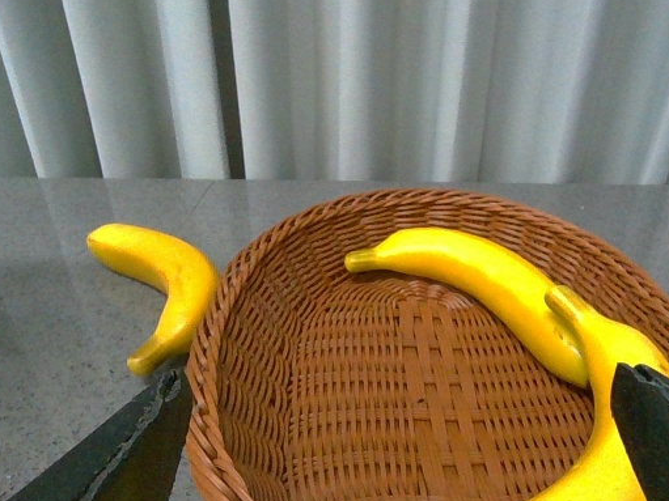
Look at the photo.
1. What's the depth to point x=331, y=357 in cm? Tell me briefly.
Its depth is about 32.2 centimetres.
2. Point x=36, y=225 is how far from the camera in cm? Tell me briefly.
51.7 centimetres, roughly.
3. Is distance camera to point x=587, y=496 smaller than 13 centimetres? Return a boolean.
false
4. Tell me the distance from the viewpoint to point x=359, y=419. Give it in cm. Tell me briefly.
Around 27.8 centimetres.
5. Tell me the distance from the viewpoint to point x=229, y=283. Give it in cm. Tell me briefly.
The depth is 30.1 centimetres.
